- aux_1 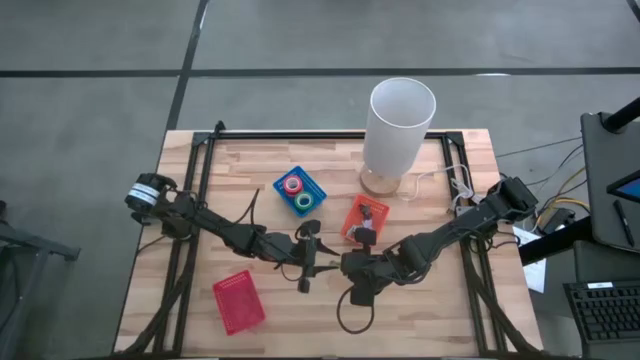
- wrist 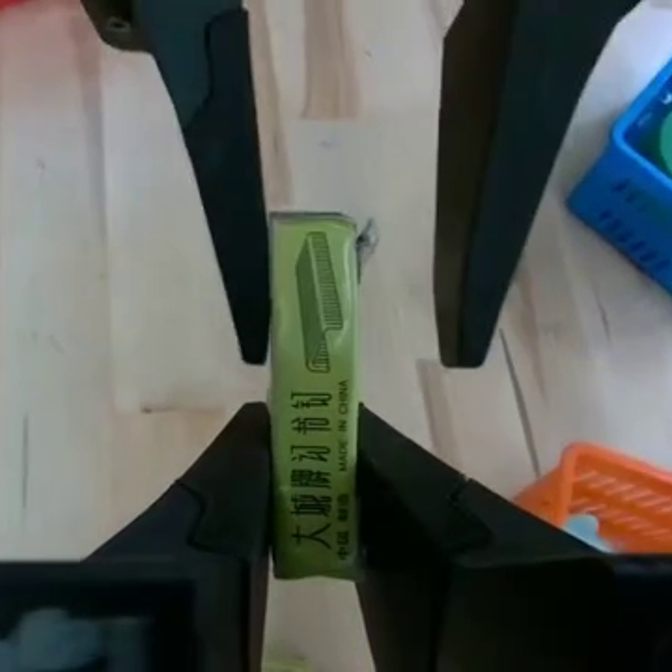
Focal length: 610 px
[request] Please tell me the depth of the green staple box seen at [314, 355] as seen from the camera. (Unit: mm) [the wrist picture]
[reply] Around 83 millimetres.
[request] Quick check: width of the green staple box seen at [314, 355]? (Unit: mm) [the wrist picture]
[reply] Around 12 millimetres.
